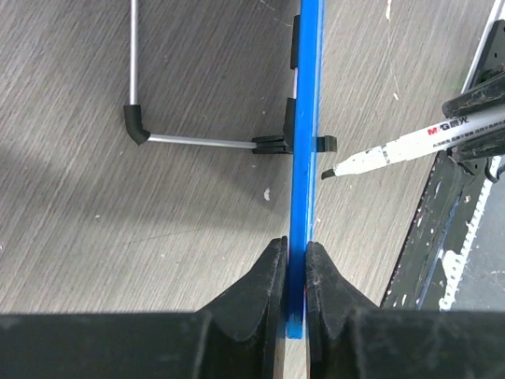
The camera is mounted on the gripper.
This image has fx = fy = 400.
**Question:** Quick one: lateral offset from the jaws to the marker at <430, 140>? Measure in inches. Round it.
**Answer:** 2 right

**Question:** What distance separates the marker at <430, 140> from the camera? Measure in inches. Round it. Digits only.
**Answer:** 6

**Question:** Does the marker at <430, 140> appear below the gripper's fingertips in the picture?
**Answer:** no

